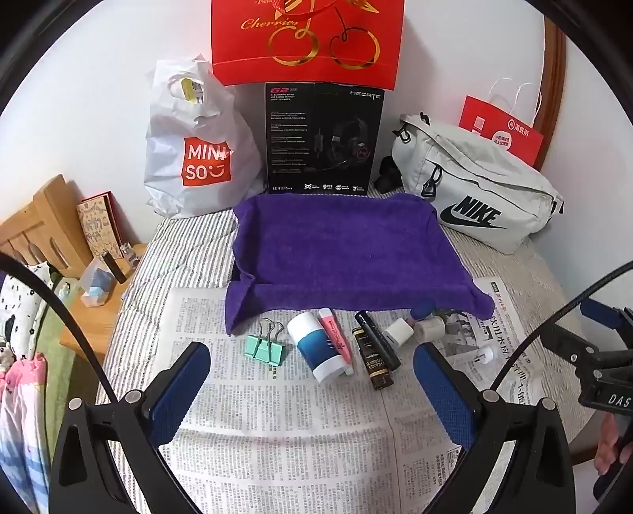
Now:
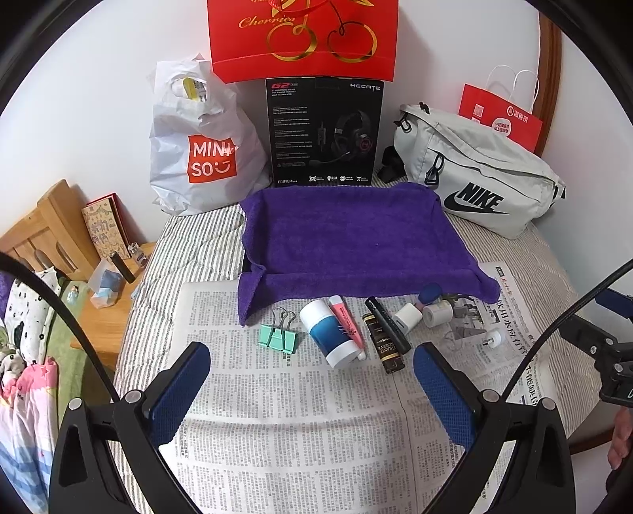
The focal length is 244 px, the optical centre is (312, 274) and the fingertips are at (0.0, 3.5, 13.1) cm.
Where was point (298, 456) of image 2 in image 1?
[281, 470]
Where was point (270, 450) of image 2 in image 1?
[252, 463]
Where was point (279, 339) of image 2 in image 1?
[265, 351]
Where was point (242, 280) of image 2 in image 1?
[230, 289]
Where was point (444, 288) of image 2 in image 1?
[437, 303]
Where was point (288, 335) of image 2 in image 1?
[275, 347]
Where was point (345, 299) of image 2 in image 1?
[335, 311]
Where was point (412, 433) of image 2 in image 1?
[399, 451]
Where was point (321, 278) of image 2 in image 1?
[310, 289]
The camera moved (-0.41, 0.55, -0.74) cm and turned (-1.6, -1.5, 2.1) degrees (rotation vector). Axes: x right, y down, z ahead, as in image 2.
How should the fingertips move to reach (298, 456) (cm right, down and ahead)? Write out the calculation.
Match in image 1: (281, 470)
Lens distortion: too large to triangulate
Estimated depth ≈ 18.5 cm
Right of the camera ≈ -1.3 cm
Down from the camera ≈ 17.4 cm
Offset = (right, down, depth) - fingertips = (-1.3, 17.4, 18.5) - (0.0, 3.5, 13.1) = (-1.3, 13.9, 5.4) cm
Between the fingers? no
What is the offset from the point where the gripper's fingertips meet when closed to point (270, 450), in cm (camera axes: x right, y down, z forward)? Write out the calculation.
Match in image 1: (252, 463)
Lens distortion: too large to triangulate
Estimated depth ≈ 18.8 cm
Right of the camera ≈ -4.1 cm
Down from the camera ≈ 17.0 cm
Offset = (right, down, depth) - fingertips = (-4.1, 17.0, 18.8) - (0.0, 3.5, 13.1) = (-4.1, 13.5, 5.7) cm
Between the fingers? no
